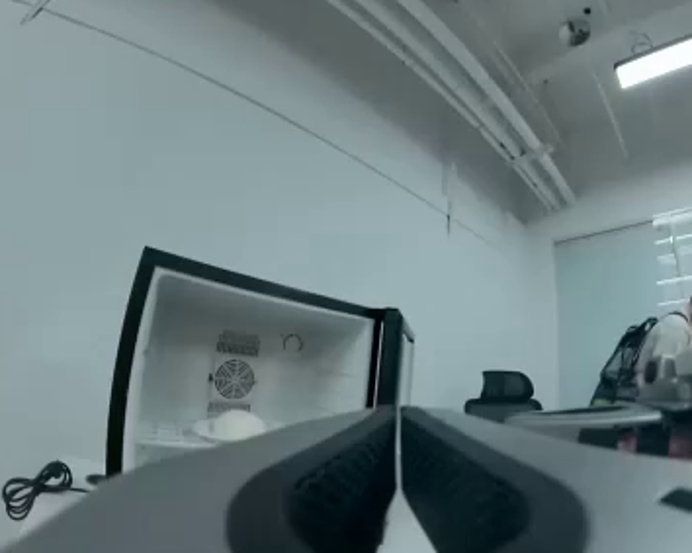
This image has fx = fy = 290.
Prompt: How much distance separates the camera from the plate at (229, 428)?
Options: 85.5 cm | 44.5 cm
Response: 44.5 cm

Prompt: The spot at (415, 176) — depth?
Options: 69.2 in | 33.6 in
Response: 69.2 in

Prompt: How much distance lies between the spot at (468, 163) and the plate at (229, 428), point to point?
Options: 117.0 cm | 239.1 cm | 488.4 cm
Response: 239.1 cm

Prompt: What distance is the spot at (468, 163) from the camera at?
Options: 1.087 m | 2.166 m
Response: 2.166 m

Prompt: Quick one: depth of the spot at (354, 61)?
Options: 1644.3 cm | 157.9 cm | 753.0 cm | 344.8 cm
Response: 157.9 cm

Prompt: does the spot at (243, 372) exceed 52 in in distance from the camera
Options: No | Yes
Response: No

